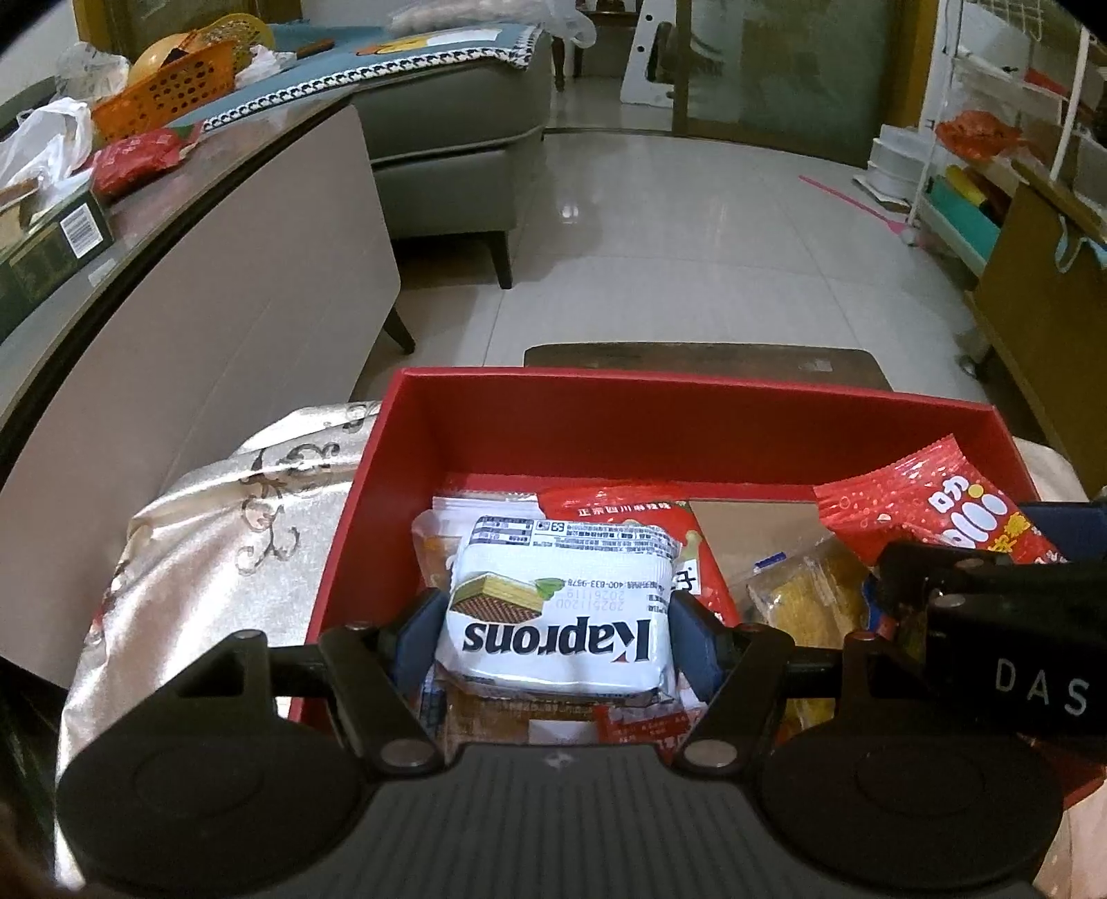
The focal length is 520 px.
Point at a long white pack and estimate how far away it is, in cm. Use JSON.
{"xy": [555, 606], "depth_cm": 13.7}
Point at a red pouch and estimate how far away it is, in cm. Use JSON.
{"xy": [928, 497], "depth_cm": 14.6}
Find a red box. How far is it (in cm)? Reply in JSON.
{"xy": [490, 429], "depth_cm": 21.6}
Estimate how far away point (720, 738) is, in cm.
6.2
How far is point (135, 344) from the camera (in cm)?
21.7
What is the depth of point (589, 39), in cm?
82.7
